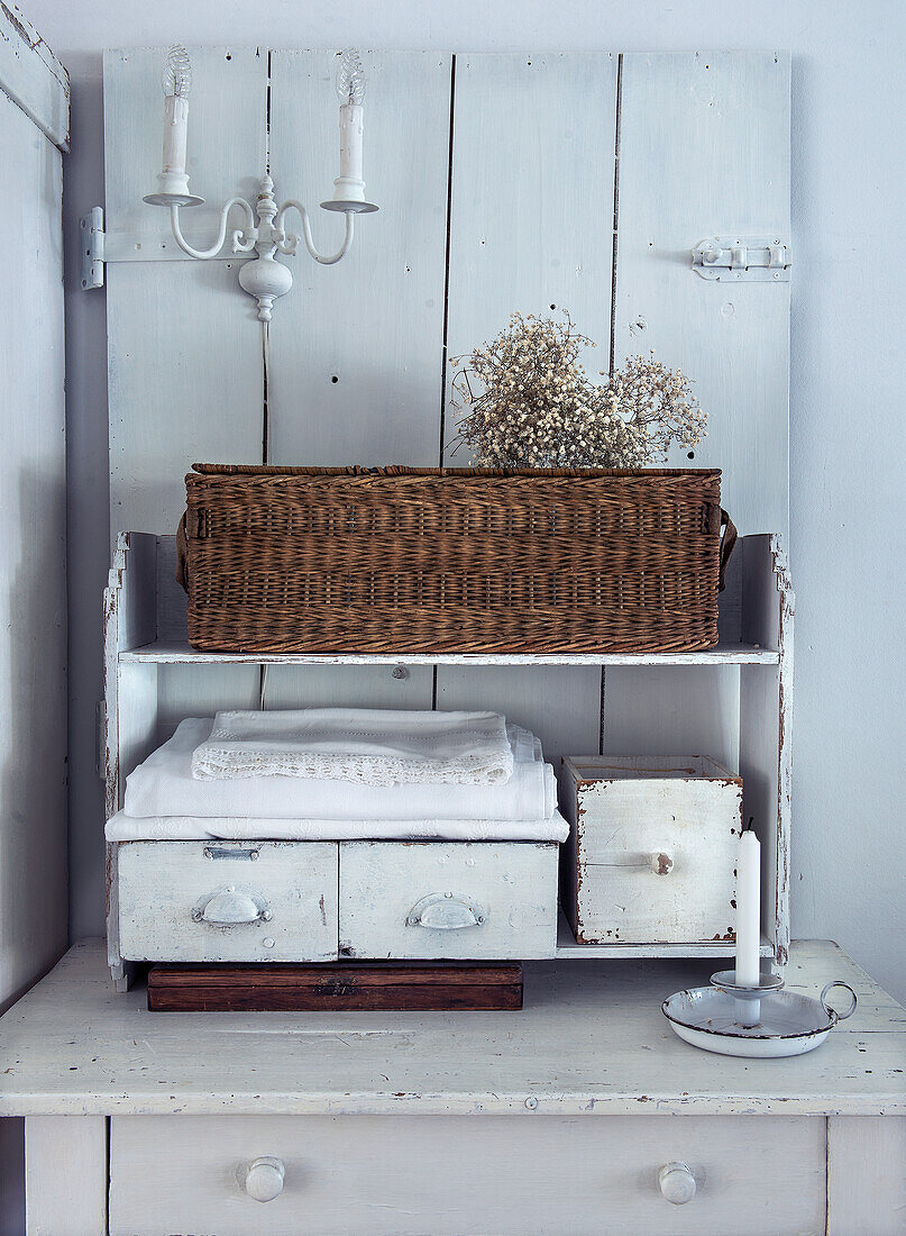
The estimate for the length of the metal door latch seen at <742, 260> is 0.4ft.
The distance between the lens and the metal door latch seen at <742, 260> is 6.0ft.
Looking at the wicker basket and the white taper candle seen at <748, 911>, the one that is larger in reality is the wicker basket.
